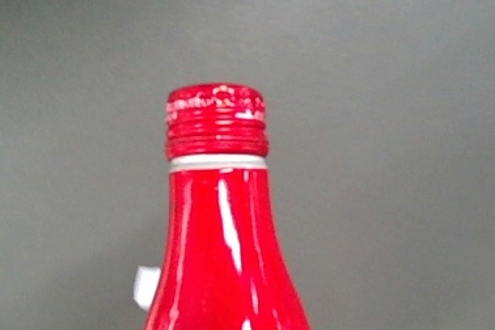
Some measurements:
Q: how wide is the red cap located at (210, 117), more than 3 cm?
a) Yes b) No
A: b
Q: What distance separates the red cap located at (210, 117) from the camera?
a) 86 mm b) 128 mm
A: b
